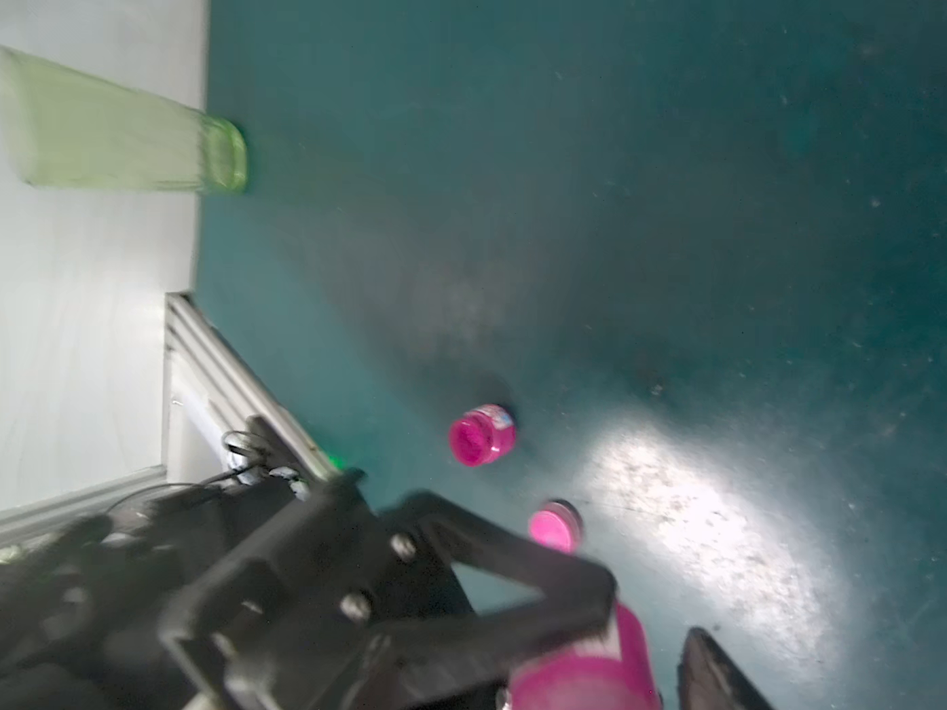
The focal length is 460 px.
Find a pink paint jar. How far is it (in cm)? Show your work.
Pixel: (482, 434)
Edge pixels: (452, 450), (512, 420)
Size in the image = sqrt((512 - 452)^2 + (450 - 420)^2) = 67 px
True size: about 4.3 cm
Depth = focal length * true size / size in the image = 460 * 4.3 / 67 = 29.5 cm
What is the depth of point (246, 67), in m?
0.408
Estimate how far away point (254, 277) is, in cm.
46.5
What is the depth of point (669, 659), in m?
0.277
